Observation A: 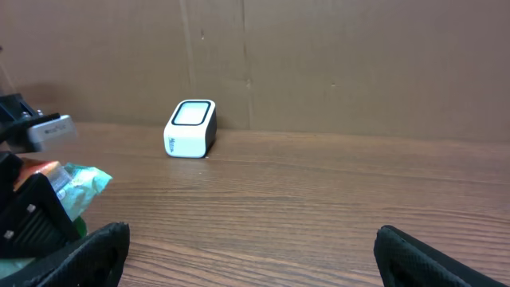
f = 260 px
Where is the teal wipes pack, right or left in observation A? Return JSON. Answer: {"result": "left"}
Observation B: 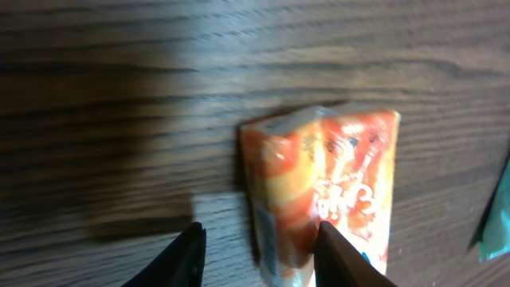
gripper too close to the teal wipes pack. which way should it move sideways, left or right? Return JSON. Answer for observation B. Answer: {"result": "left"}
